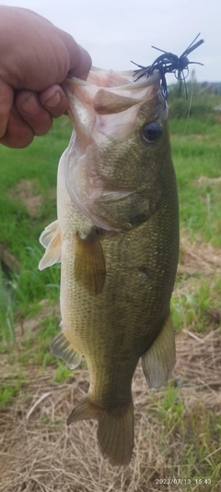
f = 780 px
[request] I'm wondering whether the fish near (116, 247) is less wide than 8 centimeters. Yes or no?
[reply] No.
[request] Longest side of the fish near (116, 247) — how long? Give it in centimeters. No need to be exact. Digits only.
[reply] 35
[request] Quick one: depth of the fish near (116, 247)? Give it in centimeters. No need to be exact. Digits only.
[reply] 70
